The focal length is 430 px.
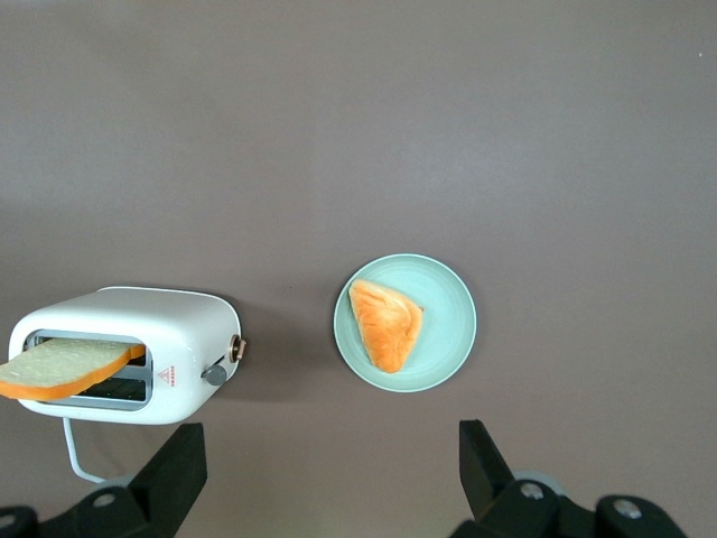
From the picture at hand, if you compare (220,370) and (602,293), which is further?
(602,293)

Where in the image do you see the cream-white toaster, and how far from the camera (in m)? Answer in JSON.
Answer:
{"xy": [185, 325], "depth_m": 0.500}

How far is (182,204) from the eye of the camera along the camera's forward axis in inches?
24.39

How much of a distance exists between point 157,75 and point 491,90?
46.4 centimetres

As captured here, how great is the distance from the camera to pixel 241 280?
0.630 m

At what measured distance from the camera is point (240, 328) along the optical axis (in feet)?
2.096

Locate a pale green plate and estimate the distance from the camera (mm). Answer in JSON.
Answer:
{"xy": [455, 326], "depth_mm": 619}

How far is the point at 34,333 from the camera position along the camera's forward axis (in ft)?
1.585

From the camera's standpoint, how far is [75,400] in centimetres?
49.3

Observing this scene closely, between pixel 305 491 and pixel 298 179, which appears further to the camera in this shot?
pixel 305 491

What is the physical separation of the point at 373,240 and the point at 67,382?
1.291 feet

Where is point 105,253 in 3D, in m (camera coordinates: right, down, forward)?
(-0.380, -0.024, 0.632)

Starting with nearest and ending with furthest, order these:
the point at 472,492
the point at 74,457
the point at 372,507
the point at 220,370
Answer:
the point at 472,492
the point at 220,370
the point at 74,457
the point at 372,507

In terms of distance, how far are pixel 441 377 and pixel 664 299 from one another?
0.339 metres

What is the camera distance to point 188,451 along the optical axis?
12.6 centimetres

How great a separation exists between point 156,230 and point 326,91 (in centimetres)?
31.5

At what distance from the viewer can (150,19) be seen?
0.591 meters

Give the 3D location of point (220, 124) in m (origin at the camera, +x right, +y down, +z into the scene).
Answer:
(-0.201, -0.204, 0.604)

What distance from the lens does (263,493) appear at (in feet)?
2.201
